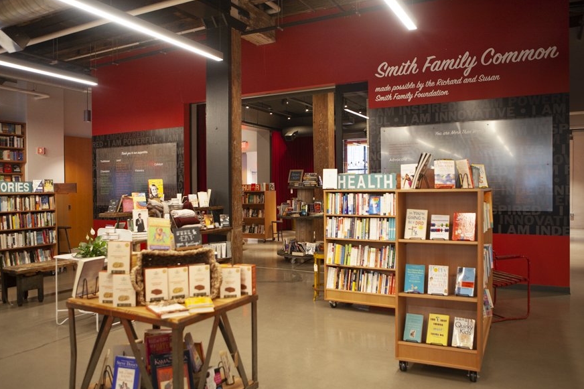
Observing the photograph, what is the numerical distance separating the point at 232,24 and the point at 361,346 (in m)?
5.60

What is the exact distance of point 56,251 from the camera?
8200mm

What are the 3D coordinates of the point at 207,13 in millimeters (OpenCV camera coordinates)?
(-1372, -2939, 6865)

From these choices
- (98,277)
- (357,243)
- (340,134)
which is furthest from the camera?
(340,134)

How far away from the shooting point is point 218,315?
2.55 m

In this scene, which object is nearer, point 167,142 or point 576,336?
point 576,336

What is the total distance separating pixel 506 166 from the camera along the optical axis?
243 inches

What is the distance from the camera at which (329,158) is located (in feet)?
31.7

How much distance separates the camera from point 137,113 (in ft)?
30.9

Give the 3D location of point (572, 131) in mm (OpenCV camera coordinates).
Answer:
(9915, -2221, 14927)

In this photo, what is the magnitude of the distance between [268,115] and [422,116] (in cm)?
948

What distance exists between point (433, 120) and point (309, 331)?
13.0 ft

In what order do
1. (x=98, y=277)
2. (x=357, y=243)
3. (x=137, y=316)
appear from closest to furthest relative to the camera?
1. (x=137, y=316)
2. (x=98, y=277)
3. (x=357, y=243)

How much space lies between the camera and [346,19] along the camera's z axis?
23.7 feet

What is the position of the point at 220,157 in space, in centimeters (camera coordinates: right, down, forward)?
(-118, -62, 703)

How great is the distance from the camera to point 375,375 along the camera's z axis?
3.38 meters

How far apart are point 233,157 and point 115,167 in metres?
4.01

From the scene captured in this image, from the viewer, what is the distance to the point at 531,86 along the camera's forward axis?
19.9 ft

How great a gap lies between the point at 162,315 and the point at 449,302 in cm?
231

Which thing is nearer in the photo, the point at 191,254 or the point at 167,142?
the point at 191,254

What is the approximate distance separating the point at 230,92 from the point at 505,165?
4.43 meters

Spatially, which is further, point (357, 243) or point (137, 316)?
point (357, 243)

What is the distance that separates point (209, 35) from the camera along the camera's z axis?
7216 millimetres
